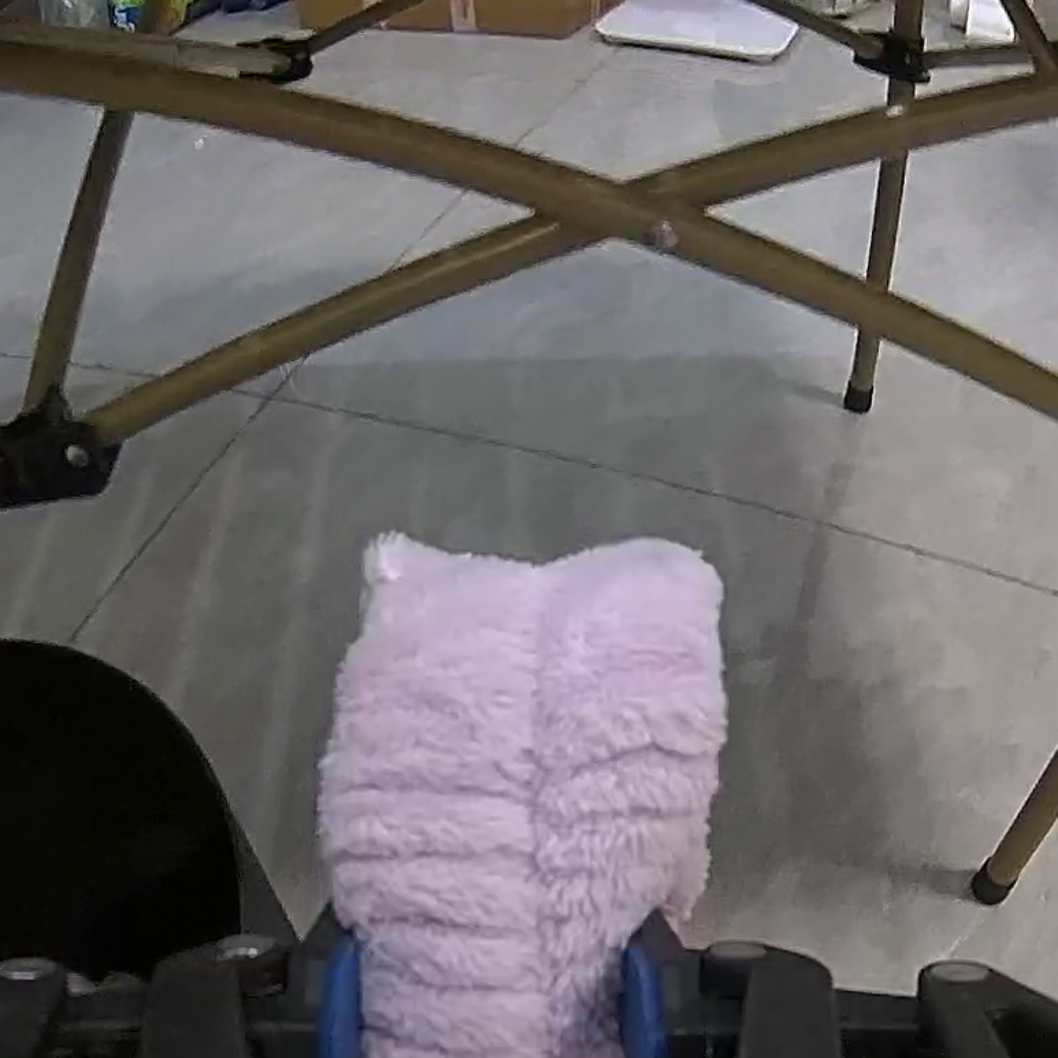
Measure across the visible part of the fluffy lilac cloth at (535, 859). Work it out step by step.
True span: about 4.7 cm
Edges: (325, 856), (707, 862)
Apparent span = sqrt((707 - 325)^2 + (862 - 856)^2) = 382 px
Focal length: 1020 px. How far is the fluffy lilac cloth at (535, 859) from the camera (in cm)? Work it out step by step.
Depth = focal length * true span / apparent span = 1020 * 4.7 / 382 = 12.5 cm
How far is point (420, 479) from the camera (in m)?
0.76
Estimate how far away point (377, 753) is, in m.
0.12
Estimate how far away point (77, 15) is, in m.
1.59
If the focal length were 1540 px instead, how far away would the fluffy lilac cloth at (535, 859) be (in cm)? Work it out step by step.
Depth = focal length * true span / apparent span = 1540 * 4.7 / 382 = 18.9 cm
